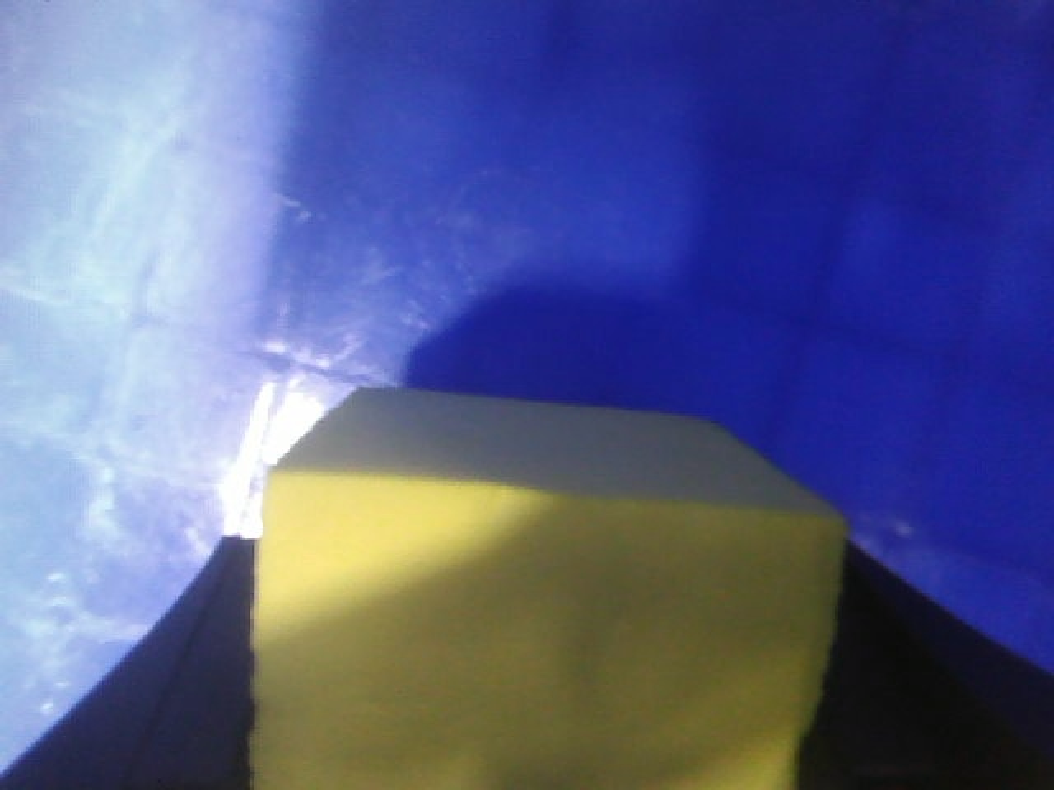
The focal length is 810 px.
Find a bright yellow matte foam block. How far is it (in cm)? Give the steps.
Location: (544, 609)
Edges: (256, 590), (839, 590)
Size in pixels = 839 − 256 = 583 px
Actual size ≈ 5.7 cm
Distance = focal length × actual size / size in pixels = 810 × 5.7 / 583 = 7.9 cm
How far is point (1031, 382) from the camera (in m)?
0.149
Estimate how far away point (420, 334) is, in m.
0.145
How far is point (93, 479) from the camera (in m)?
0.147
